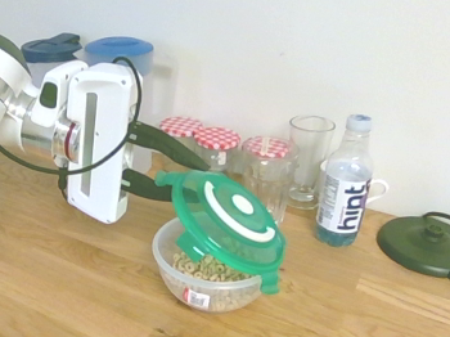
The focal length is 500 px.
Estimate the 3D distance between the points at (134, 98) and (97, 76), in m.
0.052
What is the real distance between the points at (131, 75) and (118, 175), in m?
0.123
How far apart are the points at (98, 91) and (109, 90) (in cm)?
1.6
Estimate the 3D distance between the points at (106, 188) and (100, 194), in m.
0.014
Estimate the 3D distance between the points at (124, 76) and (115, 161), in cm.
10.4
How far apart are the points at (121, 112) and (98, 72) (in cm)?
5.0
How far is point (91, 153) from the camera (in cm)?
60.5
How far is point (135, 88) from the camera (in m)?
0.569
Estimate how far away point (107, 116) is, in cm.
57.0
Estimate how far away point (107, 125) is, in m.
0.576
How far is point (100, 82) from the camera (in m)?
0.551
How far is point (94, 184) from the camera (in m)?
0.627
